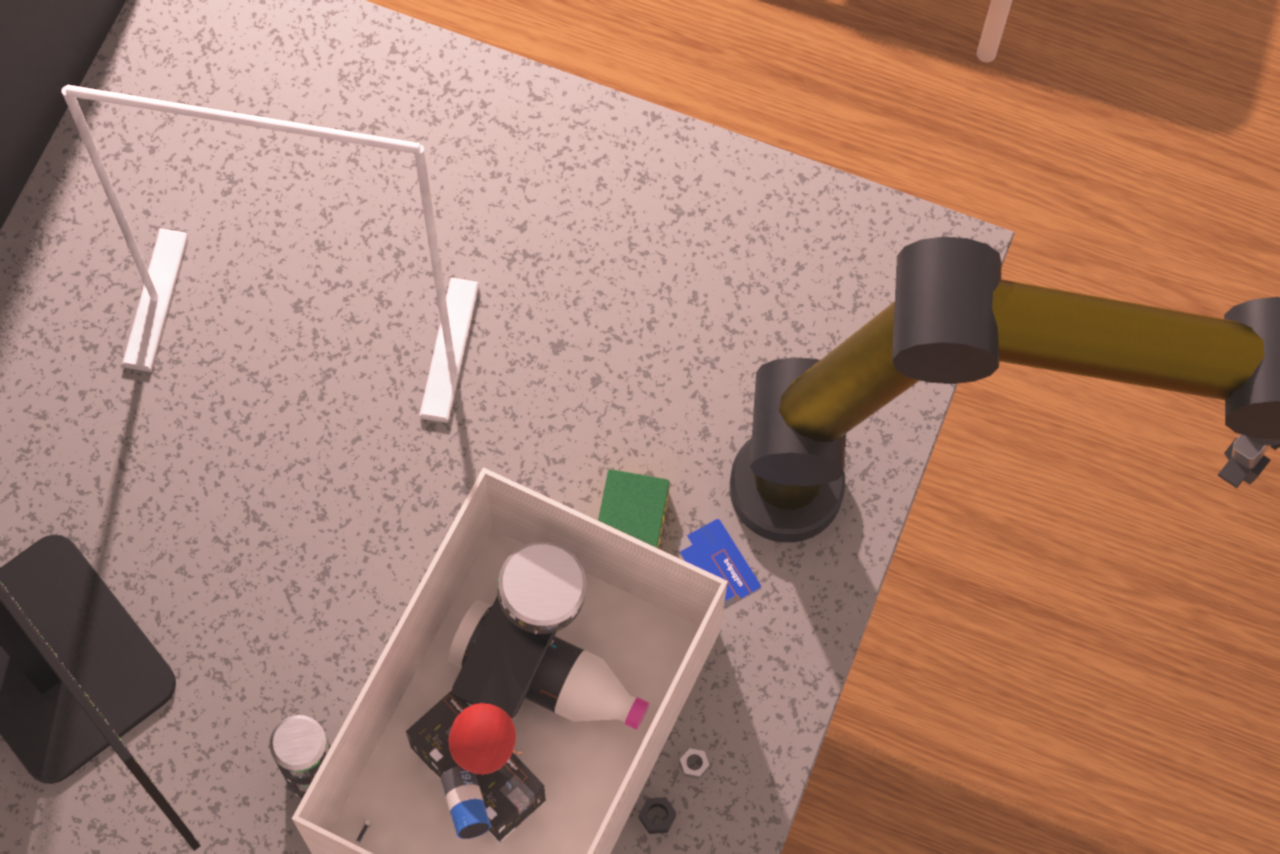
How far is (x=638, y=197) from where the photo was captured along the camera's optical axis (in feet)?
8.63

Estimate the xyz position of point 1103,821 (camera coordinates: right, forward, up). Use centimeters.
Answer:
(59.7, 312.2, -50.8)

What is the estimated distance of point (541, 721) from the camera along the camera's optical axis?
2414mm

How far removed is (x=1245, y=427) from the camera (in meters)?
2.12

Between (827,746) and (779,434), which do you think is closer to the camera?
(779,434)

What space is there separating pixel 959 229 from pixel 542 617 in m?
0.66

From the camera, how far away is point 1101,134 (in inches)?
137.15

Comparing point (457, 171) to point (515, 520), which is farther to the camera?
point (457, 171)

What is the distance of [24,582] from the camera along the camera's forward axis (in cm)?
245.2

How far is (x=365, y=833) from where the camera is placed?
7.780 ft

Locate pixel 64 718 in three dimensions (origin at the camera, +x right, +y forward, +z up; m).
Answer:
(-0.570, 2.402, -0.289)

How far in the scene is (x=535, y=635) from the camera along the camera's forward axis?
235.5cm

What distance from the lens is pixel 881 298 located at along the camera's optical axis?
2590mm

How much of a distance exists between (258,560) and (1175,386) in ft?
3.12

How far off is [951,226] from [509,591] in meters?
0.67

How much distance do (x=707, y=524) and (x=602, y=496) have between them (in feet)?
0.37
